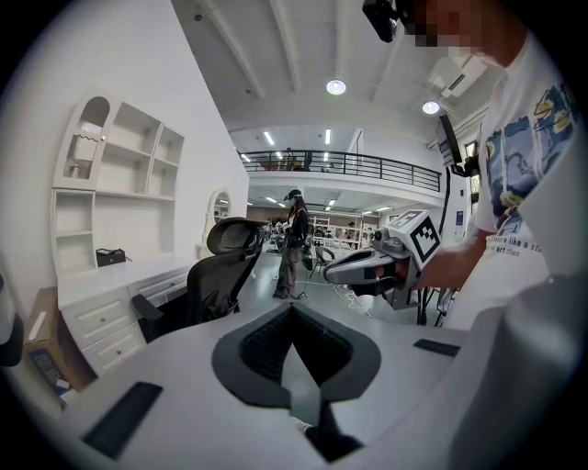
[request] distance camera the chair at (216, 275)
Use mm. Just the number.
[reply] 496
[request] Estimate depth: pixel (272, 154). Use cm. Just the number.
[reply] 489.4
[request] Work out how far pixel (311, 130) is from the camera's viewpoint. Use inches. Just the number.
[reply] 211.0
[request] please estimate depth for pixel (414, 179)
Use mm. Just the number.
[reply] 3882
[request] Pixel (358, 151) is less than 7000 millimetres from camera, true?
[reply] yep
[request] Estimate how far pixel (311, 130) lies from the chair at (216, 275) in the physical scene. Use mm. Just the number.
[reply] 6963
